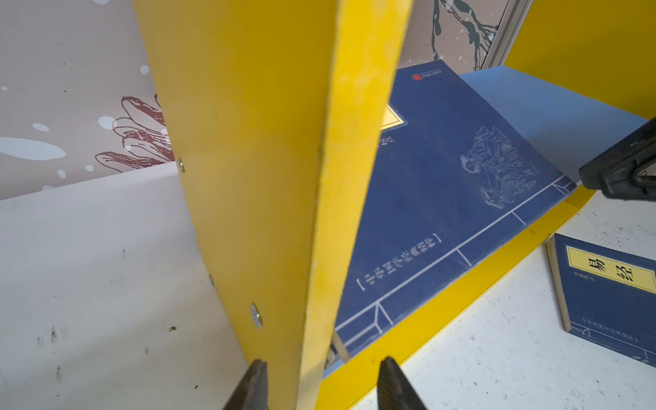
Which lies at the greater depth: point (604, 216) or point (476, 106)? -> Point (604, 216), by depth.
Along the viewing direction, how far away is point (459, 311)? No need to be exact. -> 295 mm from the camera.
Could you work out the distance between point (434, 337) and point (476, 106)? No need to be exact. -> That's roughly 196 mm.
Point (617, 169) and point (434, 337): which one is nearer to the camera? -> Point (617, 169), I think.
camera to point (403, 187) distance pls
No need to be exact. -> 150 mm from the camera.
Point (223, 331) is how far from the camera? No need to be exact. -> Maybe 263 mm.
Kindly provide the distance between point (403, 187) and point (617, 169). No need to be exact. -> Around 125 mm.
